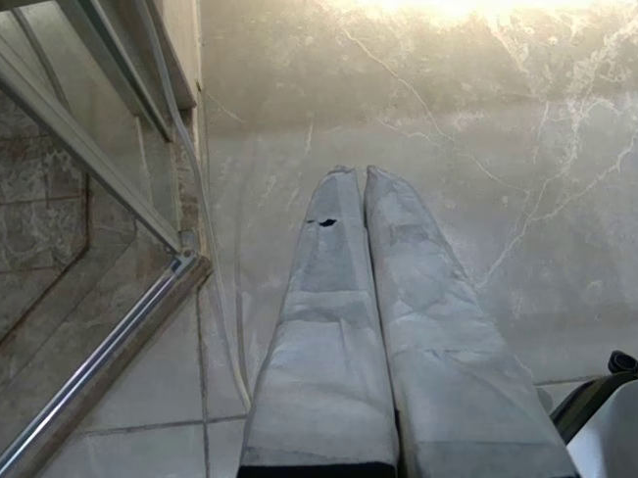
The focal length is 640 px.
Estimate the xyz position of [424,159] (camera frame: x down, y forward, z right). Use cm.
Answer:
(-5.4, 43.0, 7.0)

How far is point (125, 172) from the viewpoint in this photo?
0.291 metres

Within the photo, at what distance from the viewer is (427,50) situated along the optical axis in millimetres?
447

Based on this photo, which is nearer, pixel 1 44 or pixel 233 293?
pixel 1 44

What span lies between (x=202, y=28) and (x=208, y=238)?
15.6 centimetres

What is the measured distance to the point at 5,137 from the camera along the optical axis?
1.352ft

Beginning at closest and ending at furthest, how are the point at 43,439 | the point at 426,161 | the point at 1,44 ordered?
the point at 1,44
the point at 43,439
the point at 426,161

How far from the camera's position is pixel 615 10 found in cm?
45.1

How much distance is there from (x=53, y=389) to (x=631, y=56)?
0.435 m

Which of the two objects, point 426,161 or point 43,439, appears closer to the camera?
point 43,439

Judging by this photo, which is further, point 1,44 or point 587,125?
point 587,125

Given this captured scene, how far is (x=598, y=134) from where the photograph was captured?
432 mm

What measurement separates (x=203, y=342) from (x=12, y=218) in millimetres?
144

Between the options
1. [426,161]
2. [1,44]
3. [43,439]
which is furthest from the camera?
[426,161]

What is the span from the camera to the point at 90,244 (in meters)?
0.396

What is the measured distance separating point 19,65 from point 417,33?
321 mm

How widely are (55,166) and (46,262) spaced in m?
0.062

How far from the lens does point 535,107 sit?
17.21 inches

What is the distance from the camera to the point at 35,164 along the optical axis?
40.9 cm

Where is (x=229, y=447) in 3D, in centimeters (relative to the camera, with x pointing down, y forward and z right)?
(12.3, 38.1, -5.4)

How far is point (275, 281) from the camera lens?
0.410m

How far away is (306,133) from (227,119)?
2.17 inches

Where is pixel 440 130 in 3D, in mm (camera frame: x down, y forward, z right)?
(-74, 434, 81)
